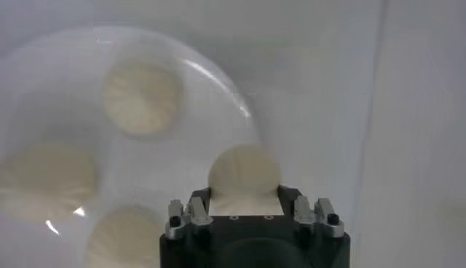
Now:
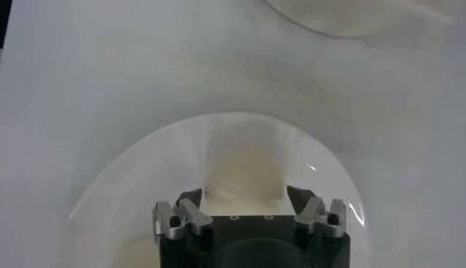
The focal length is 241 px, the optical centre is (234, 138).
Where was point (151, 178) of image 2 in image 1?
[47, 84]
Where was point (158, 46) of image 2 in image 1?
out of view
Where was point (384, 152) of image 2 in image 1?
[279, 82]
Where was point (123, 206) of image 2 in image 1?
[18, 109]
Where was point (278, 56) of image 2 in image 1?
out of view
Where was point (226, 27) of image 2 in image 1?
out of view
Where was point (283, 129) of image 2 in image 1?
[175, 46]
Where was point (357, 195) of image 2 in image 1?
[247, 111]
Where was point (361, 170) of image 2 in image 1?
[258, 96]
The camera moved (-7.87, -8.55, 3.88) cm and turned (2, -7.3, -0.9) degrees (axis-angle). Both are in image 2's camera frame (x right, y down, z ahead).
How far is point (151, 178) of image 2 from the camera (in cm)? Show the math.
Same point in image 1: (47, 84)
Lens distortion: small
Without the rotation = (47, 84) rotated by (-2, 7.3, 0.9) degrees = (94, 94)
Shift in y = 94 - 178 = -84 px
Pixels from centre = 94 - 138 = -44 px
Depth = (focal length × move down - pixels from centre × move ahead) / shift = (241 × (-8.55) - (-44) × 3.88) / (-84) = (-2060.55 - (-170.72)) / (-84) = -1889.83 / (-84) = 22.5 cm
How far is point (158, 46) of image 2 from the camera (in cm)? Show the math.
Same point in image 1: out of view, so can't triangulate
Depth ≈ 23.9 cm
